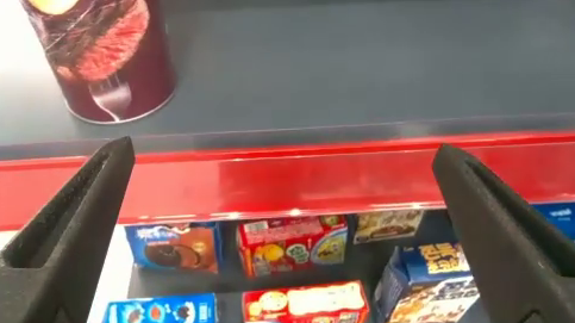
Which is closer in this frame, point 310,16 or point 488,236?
point 488,236

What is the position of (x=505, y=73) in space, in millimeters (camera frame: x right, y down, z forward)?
(135, -55, 256)

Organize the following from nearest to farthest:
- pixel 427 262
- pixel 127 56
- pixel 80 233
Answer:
pixel 80 233
pixel 127 56
pixel 427 262

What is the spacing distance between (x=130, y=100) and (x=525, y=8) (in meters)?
0.29

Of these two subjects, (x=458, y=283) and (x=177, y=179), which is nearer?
(x=177, y=179)

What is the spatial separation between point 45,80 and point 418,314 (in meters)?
0.48

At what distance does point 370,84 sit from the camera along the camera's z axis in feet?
0.80

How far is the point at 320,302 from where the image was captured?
1.621 ft

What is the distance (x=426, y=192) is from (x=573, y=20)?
0.18 meters

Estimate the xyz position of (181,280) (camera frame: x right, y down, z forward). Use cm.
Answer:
(-16.6, 18.6, 59.0)

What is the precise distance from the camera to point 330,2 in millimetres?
310

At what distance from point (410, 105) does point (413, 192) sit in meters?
0.05

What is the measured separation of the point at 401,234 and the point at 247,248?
0.27 metres

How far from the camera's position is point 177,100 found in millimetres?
229

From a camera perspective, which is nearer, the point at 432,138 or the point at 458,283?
the point at 432,138

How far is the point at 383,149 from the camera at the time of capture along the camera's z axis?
0.722ft

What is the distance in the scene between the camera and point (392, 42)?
0.28 m

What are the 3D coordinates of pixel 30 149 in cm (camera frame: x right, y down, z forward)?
(-14.3, -0.7, 20.4)

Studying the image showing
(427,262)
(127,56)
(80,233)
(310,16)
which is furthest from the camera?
(427,262)

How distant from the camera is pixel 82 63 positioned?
0.19m

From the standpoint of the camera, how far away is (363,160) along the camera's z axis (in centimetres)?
21.9

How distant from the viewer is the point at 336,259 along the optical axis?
0.61 meters

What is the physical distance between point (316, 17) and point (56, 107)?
0.19m
